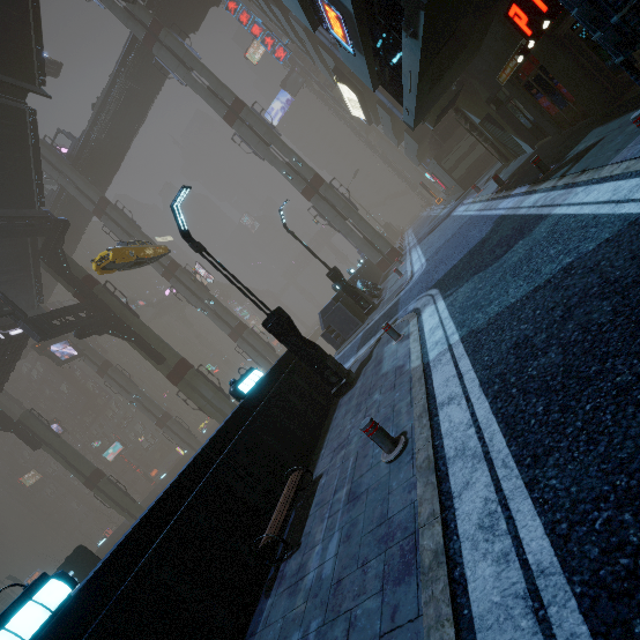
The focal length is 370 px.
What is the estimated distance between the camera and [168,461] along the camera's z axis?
70.2 meters

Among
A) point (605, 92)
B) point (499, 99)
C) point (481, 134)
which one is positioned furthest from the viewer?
point (481, 134)

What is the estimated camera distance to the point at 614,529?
2116 millimetres

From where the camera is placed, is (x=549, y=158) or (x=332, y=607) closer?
(x=332, y=607)

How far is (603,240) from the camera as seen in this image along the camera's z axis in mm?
4958

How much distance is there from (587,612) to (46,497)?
4103 inches

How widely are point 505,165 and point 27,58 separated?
27.3m

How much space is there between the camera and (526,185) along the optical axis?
11717mm

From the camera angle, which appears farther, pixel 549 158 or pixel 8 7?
pixel 8 7

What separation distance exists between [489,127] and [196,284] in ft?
93.5

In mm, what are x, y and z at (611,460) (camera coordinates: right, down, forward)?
(1996, 966, 2466)

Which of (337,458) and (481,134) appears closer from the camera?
(337,458)

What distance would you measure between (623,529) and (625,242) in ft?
12.3

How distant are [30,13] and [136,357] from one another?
221 feet

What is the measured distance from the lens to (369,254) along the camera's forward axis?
32.8 metres

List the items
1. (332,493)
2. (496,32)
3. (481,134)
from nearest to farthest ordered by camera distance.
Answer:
(332,493)
(496,32)
(481,134)

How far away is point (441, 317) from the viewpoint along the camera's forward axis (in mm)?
8323

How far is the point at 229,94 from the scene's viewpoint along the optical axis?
105 ft

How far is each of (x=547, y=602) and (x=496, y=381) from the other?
2.61 metres

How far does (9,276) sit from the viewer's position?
2500 centimetres

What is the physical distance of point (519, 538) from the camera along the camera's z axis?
2.56 metres

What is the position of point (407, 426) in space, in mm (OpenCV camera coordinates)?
(1307, 1614, 5440)

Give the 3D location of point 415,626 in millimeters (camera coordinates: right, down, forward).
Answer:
(724, 2331, 2677)
